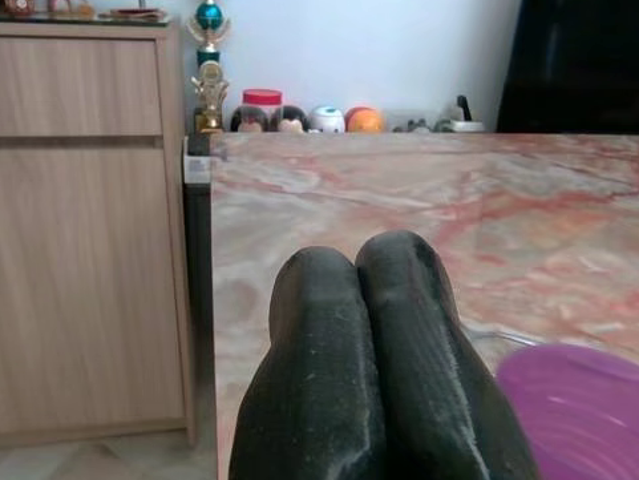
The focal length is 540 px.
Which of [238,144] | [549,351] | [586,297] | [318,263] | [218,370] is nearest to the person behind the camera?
[318,263]

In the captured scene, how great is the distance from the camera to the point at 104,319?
3.320 ft

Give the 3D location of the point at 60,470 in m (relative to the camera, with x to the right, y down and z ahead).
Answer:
(-0.541, 0.479, 1.095)

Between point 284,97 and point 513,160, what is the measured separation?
0.792 metres

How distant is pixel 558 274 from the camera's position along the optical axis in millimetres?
472

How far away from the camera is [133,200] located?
92.9cm

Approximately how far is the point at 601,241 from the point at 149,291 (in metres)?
0.771

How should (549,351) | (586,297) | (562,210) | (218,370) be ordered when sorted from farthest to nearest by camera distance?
(562,210) > (586,297) > (218,370) > (549,351)

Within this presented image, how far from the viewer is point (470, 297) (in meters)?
0.427

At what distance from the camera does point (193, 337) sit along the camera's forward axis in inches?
43.56

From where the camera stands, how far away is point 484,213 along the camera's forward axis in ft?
1.992

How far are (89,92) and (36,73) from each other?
0.080 metres

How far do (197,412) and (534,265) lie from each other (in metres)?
0.919

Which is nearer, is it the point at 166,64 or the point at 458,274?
the point at 458,274

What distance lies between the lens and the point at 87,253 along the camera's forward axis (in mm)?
952

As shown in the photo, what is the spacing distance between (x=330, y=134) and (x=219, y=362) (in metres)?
0.638

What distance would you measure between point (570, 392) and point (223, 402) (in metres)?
0.186

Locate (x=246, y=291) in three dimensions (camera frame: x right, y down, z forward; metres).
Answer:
(-0.059, 0.041, 0.423)

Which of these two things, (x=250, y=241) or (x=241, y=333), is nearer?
(x=241, y=333)

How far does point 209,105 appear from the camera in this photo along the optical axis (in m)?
1.337

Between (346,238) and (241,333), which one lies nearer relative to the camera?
(241,333)

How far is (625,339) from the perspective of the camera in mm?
381

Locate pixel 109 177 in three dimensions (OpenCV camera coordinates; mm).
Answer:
(-359, -107, 905)
